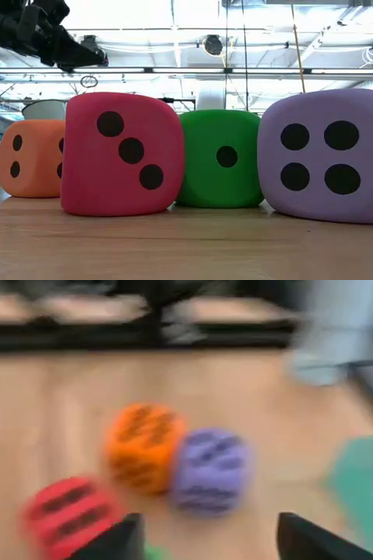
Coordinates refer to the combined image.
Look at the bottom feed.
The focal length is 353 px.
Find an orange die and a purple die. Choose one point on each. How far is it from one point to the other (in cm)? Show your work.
Orange die: pixel (143, 443), depth ≈ 39.7 cm
Purple die: pixel (209, 470), depth ≈ 38.5 cm
Difference across the image ≈ 7.9 cm
Depth difference = 39.7 − 38.5 = 1.2 cm
Total distance = √(difference across the image² + depth difference²) = √(7.9² + 1.2²) = 8.0 cm
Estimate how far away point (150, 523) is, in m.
0.421
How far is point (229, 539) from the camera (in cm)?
42.4
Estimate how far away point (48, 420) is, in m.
0.500
